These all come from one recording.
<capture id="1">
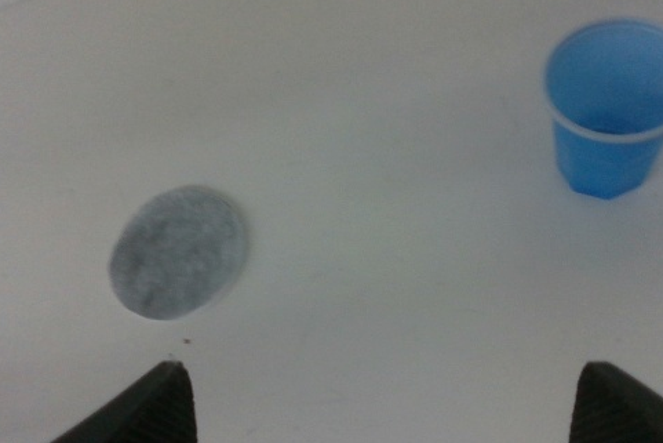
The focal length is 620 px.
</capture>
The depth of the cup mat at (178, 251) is 39.3 centimeters.
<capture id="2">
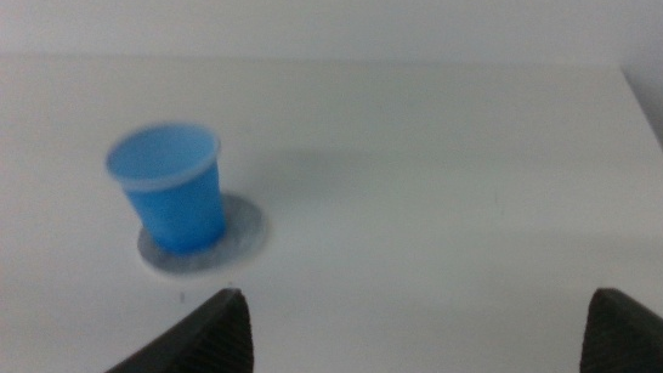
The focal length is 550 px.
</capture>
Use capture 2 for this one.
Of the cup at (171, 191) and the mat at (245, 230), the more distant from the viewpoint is the mat.
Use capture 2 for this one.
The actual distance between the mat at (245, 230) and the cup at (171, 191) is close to 7.7 centimeters.
